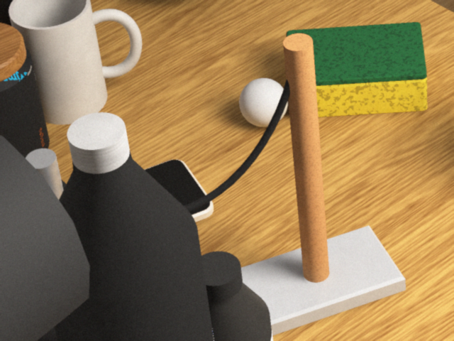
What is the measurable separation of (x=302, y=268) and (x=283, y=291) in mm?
27

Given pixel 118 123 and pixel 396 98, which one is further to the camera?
pixel 396 98

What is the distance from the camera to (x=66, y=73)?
1262 mm

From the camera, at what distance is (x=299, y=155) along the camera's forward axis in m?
1.03

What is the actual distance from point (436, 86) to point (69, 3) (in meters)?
0.32

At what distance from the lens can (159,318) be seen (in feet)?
2.69

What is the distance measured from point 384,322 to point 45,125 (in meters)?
0.34

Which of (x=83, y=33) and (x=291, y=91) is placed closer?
(x=291, y=91)

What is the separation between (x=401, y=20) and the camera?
1.36 meters

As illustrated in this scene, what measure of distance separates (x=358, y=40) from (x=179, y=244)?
505mm

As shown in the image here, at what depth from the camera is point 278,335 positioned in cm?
109.0

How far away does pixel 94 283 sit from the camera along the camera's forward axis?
80.2 cm

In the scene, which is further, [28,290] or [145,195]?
[145,195]

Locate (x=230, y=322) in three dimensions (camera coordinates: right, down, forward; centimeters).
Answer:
(0.2, 9.3, 93.9)

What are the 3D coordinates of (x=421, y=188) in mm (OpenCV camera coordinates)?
(151, 14, 1193)

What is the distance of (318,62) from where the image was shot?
1.26 meters

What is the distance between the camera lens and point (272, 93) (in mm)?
1243
